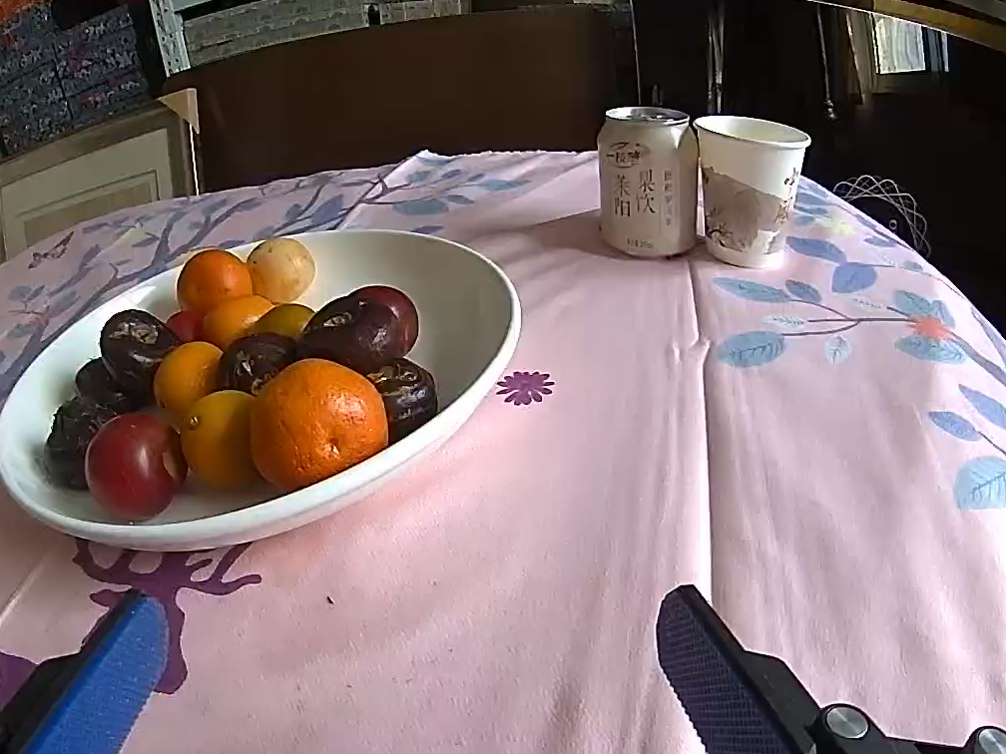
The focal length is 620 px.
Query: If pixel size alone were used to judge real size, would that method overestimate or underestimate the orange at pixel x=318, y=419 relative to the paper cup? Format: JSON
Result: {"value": "overestimate"}
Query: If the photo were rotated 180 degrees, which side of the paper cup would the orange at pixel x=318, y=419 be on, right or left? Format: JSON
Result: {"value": "right"}
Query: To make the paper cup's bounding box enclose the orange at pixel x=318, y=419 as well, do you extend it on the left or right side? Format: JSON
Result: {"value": "left"}
